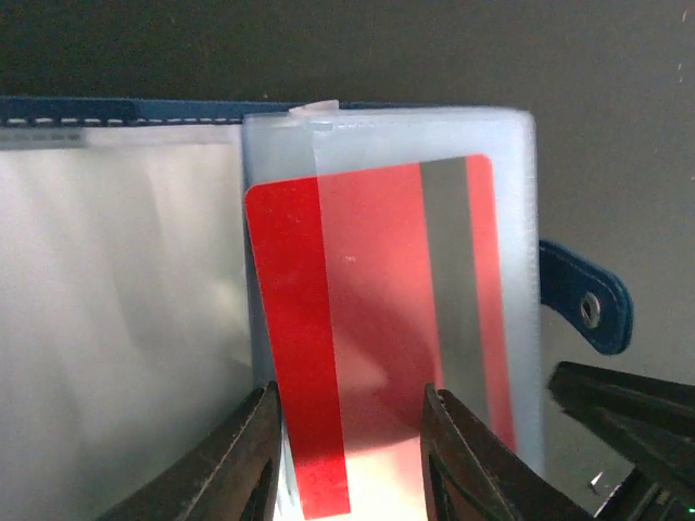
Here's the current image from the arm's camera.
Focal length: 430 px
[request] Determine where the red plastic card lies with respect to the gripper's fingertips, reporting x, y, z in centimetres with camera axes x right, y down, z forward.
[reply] (0.6, -2.5, -0.7)
